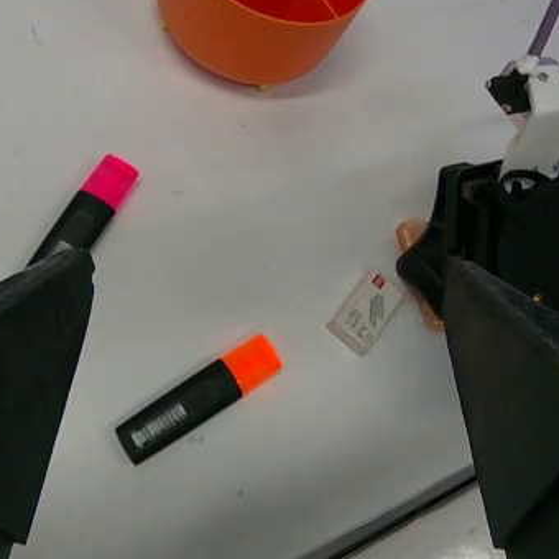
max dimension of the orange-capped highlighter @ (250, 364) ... 105 millimeters
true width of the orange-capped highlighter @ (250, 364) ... 25 millimeters
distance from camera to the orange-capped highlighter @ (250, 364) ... 395 millimeters
